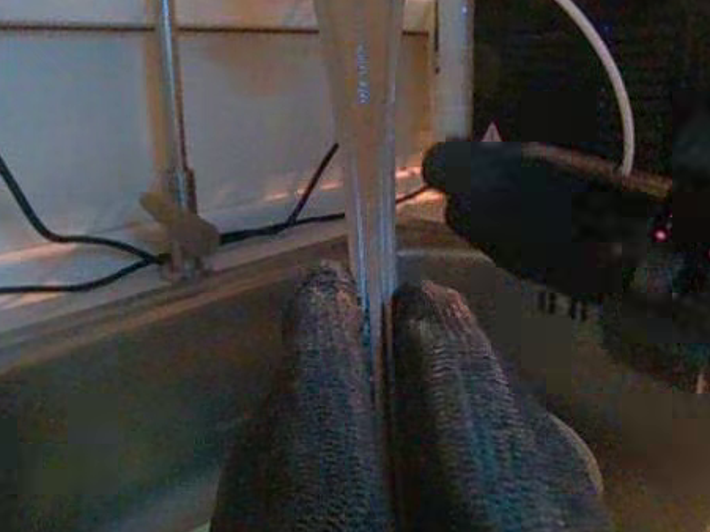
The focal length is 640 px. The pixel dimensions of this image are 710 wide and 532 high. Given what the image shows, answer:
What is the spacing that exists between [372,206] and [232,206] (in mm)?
535

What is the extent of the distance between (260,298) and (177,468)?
150 millimetres

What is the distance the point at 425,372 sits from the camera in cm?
7.5

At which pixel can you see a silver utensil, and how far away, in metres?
(356, 79), 0.106 metres

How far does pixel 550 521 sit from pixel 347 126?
68 millimetres

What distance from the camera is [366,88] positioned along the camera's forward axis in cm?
10.6

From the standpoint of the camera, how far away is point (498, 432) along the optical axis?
6.4 centimetres

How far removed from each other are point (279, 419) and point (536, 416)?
1.05 inches

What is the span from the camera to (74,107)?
0.49 m

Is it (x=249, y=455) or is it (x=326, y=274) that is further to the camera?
(x=326, y=274)

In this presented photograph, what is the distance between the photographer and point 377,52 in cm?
10.7

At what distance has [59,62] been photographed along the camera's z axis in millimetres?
475

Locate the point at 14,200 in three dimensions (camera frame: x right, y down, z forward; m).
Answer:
(-0.261, -0.050, 0.479)

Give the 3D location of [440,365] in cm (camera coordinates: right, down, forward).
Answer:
(1.0, 1.2, 7.4)

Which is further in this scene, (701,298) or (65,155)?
(65,155)

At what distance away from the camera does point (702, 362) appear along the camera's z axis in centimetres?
15.0

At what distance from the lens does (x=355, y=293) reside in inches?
3.57

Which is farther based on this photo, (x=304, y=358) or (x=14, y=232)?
(x=14, y=232)
